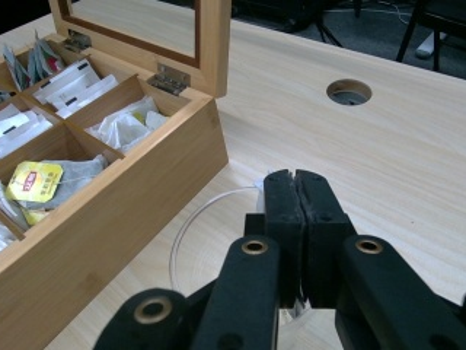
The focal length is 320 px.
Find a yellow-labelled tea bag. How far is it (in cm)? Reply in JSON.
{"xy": [35, 178], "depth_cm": 21.5}
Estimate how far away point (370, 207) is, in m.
0.257
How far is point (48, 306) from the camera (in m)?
0.193
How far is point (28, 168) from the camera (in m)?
0.217
